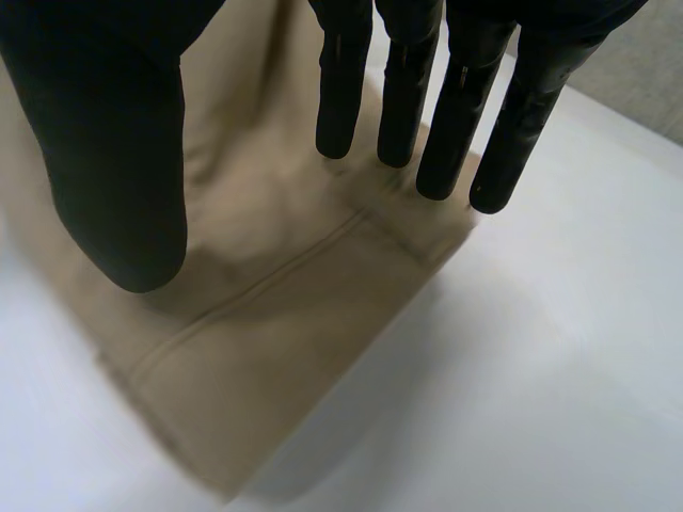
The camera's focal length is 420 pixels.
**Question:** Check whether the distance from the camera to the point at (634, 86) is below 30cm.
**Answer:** no

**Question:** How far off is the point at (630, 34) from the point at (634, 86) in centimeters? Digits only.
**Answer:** 7.5

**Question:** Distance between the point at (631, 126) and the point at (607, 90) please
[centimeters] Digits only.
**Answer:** 8.9

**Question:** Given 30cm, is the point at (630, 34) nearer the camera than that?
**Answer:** no

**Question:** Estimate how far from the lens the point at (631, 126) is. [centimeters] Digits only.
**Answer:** 60.5

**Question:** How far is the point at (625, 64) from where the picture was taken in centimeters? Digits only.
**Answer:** 63.0

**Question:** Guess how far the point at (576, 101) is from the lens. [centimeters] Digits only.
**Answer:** 63.8

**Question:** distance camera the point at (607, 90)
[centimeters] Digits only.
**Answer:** 65.7

